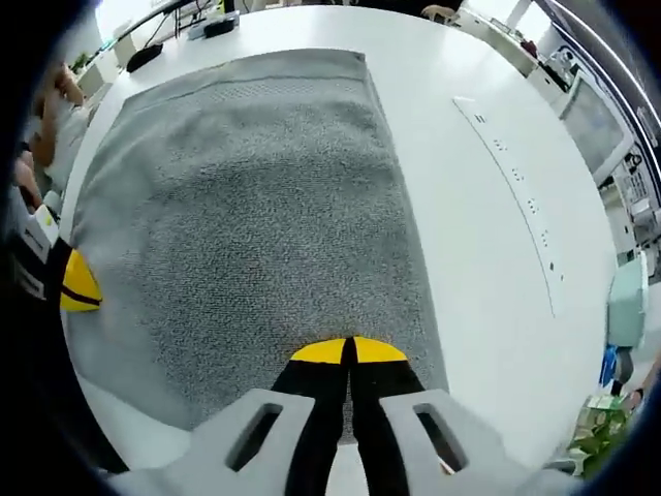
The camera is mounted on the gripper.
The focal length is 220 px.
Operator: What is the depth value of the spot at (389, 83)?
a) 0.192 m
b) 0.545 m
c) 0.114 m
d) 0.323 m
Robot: a
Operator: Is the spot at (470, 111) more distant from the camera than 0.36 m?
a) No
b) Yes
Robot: a
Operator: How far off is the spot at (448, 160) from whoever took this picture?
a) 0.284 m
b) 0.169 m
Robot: b
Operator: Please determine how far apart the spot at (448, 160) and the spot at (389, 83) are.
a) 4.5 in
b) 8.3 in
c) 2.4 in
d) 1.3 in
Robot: a
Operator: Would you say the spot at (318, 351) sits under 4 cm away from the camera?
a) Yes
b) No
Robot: b
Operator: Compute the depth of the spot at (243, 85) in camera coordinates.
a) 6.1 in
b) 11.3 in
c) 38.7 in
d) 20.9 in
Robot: a
